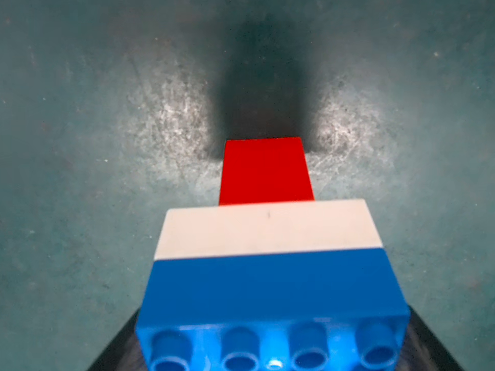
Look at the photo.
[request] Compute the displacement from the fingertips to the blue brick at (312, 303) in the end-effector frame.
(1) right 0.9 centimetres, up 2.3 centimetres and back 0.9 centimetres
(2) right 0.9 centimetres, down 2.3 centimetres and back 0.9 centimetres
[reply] (1)
